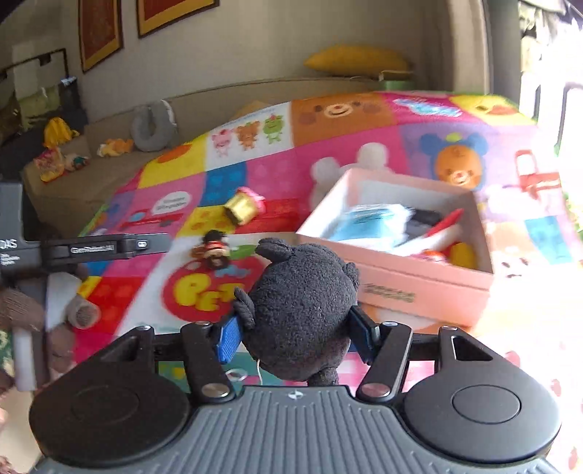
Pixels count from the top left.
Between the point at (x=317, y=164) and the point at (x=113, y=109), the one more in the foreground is the point at (x=317, y=164).
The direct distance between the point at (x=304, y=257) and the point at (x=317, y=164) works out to 37.1 centimeters.
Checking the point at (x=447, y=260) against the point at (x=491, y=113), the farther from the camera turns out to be the point at (x=491, y=113).
